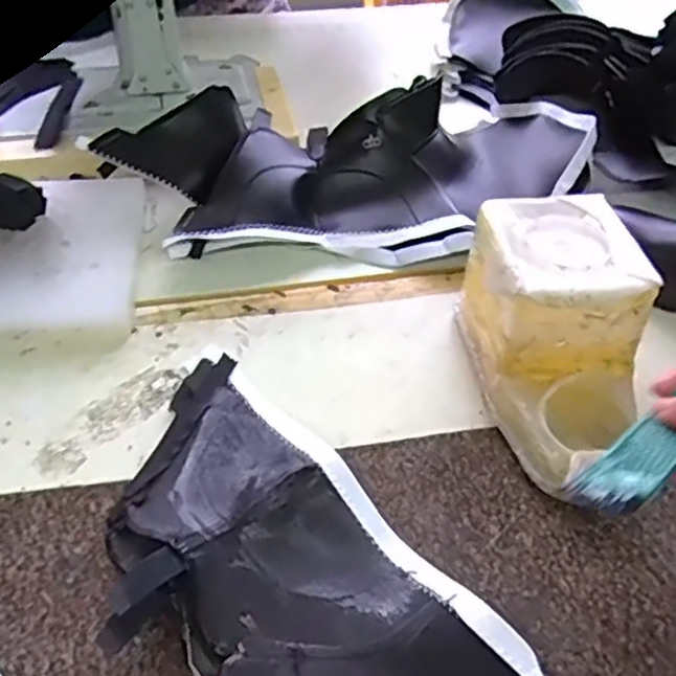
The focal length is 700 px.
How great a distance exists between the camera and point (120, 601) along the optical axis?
40.1 centimetres

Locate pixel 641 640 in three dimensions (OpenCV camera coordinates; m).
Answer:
(0.193, 0.193, 0.444)

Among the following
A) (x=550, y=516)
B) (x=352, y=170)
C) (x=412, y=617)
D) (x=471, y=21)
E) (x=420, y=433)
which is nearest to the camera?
(x=412, y=617)

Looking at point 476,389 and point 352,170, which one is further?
point 352,170

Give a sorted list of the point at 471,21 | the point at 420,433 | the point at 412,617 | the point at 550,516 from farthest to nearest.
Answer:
the point at 471,21, the point at 420,433, the point at 550,516, the point at 412,617

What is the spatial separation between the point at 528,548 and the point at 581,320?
162mm

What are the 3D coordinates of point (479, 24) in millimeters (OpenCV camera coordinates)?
(190, -421, 937)

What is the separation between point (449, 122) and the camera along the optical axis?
0.882 meters

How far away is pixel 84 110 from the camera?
797 mm

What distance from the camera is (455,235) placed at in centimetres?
64.8

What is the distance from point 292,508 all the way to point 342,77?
74.9 centimetres

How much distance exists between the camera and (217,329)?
23.94 inches

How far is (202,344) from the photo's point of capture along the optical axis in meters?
0.595

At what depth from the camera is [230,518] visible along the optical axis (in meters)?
0.458

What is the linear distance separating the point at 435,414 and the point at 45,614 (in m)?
0.315

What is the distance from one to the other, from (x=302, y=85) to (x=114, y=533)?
2.501 feet

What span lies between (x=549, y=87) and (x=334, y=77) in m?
0.356

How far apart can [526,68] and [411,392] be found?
1.437ft

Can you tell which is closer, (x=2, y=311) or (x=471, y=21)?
(x=2, y=311)

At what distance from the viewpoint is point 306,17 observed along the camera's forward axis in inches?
38.55

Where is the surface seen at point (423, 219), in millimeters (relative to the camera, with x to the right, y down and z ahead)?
(85, -118, 693)

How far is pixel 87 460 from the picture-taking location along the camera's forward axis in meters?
0.528

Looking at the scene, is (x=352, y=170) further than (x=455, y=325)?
Yes
